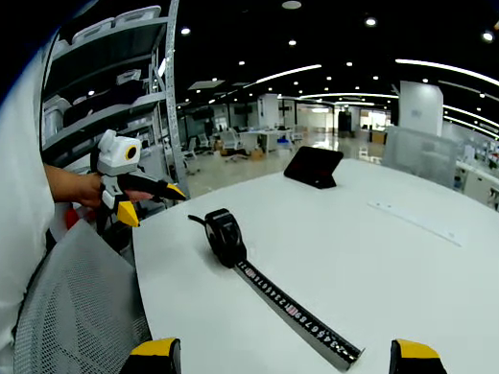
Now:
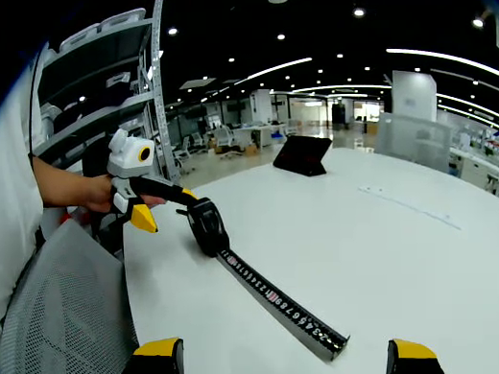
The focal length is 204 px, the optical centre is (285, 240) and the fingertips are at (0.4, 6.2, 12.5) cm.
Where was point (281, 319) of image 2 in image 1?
[301, 332]
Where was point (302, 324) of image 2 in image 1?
[321, 337]
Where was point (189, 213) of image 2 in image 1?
[207, 223]
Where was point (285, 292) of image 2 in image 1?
[304, 307]
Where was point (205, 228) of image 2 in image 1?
[225, 240]
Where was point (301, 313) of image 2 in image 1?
[320, 326]
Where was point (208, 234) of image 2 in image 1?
[227, 245]
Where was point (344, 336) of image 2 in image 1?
[358, 348]
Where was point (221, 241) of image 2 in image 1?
[238, 252]
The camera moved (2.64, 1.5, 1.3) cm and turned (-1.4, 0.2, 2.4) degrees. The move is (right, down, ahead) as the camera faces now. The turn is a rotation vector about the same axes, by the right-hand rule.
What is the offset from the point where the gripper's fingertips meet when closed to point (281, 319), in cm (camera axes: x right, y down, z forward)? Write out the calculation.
Same point in image 1: (301, 332)
Lens distortion: too large to triangulate
Depth by eye ≈ 21.6 cm
Right of the camera ≈ -0.5 cm
Down from the camera ≈ 8.9 cm
Offset = (right, down, depth) - fingertips = (-0.5, 8.9, 21.6) - (0.4, 6.2, 12.5) = (-0.9, 2.7, 9.1) cm
Between the fingers? no
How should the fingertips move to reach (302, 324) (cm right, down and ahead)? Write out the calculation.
Same point in image 1: (321, 337)
Lens distortion: too large to triangulate
Depth by eye ≈ 20.2 cm
Right of the camera ≈ 1.8 cm
Down from the camera ≈ 8.9 cm
Offset = (right, down, depth) - fingertips = (1.8, 8.9, 20.2) - (0.4, 6.2, 12.5) = (1.4, 2.7, 7.7) cm
Between the fingers? no
